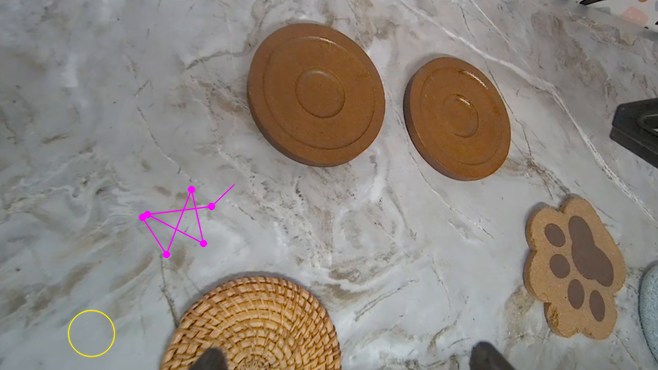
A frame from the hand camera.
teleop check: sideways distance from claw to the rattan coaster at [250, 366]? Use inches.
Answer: left 2
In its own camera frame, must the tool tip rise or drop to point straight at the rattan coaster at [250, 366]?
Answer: down
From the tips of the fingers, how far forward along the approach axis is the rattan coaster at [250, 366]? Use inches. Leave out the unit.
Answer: 3
